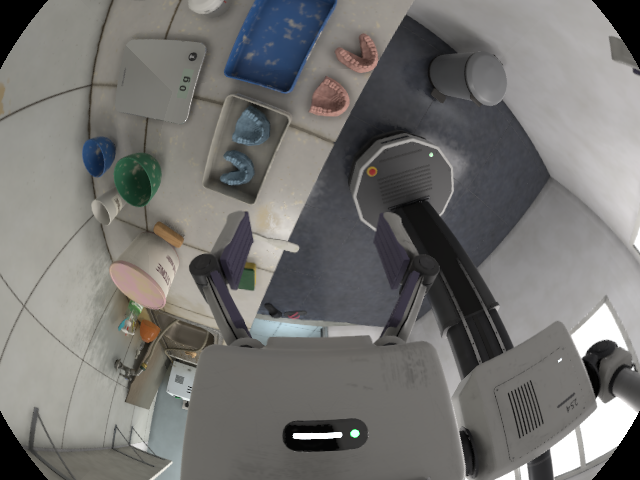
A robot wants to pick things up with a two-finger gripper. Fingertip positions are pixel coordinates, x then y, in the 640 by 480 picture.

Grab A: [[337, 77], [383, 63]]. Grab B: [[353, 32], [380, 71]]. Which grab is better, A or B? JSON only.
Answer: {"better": "B", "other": "slips"}

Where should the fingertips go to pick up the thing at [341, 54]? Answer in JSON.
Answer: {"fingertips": [[346, 72], [372, 35]]}

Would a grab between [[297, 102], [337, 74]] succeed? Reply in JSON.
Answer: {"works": false, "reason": "slips"}

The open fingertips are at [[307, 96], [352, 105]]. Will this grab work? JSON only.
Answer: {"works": true}

